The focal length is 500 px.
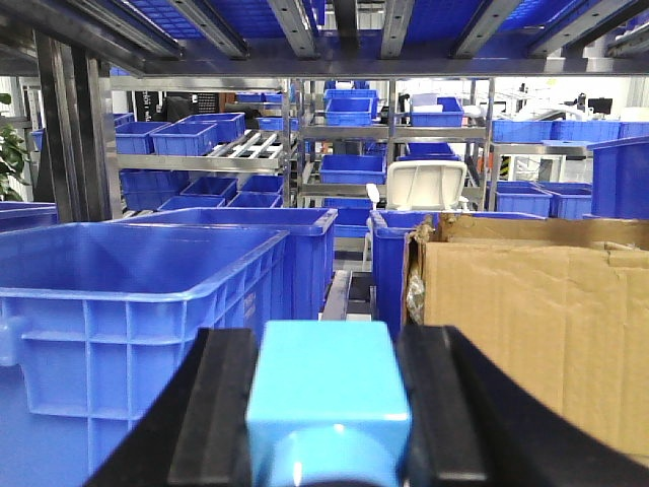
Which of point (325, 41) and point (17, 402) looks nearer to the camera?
point (17, 402)

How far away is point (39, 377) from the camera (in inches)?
12.93

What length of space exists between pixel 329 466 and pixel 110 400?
0.296 meters

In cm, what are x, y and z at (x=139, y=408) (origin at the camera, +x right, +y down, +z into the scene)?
(-11.9, 11.8, 33.0)

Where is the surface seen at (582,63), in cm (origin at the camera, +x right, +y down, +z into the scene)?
(53.0, -33.7, 102.4)

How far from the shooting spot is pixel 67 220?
102.9 cm

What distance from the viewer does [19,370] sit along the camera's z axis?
0.330 meters

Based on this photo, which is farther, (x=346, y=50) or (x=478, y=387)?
(x=346, y=50)

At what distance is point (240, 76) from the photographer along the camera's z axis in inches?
42.94

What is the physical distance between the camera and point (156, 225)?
0.735 meters

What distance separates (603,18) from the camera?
0.780 m

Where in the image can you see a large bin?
(132,294)

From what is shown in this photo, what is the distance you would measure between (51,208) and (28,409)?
84.0 centimetres

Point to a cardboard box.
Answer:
(537, 325)

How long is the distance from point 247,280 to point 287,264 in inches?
10.50

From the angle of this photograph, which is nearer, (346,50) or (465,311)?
(465,311)

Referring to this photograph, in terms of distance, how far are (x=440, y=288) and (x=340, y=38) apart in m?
0.708

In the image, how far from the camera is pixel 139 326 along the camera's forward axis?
319 millimetres

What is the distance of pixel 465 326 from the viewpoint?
1.353 ft

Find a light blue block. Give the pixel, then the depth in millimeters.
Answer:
(327, 375), 98 millimeters
